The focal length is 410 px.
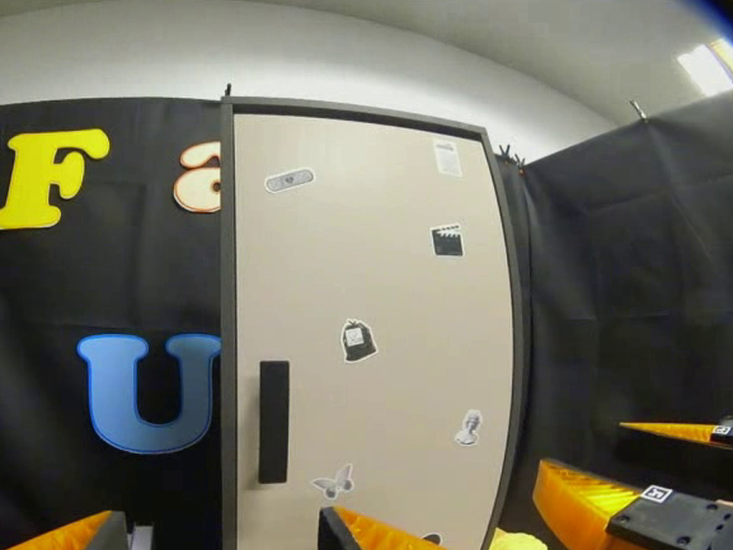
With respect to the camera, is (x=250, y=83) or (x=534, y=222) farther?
(x=534, y=222)

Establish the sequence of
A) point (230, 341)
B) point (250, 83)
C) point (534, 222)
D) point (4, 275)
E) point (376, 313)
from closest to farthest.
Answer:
point (230, 341) → point (376, 313) → point (4, 275) → point (250, 83) → point (534, 222)

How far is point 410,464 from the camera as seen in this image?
1.463 ft

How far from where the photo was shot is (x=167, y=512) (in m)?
0.667

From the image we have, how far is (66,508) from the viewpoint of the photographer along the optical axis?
0.566 meters

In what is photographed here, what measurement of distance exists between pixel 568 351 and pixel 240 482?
1170mm

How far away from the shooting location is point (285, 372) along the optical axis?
398 mm

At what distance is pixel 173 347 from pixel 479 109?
1.371 meters

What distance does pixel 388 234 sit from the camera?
0.493 metres

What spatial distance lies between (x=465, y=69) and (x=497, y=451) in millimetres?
1526

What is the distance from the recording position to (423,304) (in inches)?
19.27

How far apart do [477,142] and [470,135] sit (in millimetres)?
18

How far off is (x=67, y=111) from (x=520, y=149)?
1497 mm

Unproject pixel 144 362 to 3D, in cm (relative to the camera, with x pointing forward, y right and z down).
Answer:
(73.6, -45.9, 20.8)

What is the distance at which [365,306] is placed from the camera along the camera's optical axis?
18.15 inches

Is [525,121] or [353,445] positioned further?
[525,121]

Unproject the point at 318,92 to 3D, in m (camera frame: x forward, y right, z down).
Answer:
(1.133, -0.099, -0.634)

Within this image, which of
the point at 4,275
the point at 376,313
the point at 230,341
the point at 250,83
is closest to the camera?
the point at 230,341

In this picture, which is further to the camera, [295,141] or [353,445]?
[295,141]

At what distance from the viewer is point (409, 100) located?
1.249 m

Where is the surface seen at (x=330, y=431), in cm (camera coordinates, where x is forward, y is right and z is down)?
(41.7, -3.1, 19.3)

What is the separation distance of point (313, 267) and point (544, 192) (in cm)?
119.8

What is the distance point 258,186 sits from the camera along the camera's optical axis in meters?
0.451
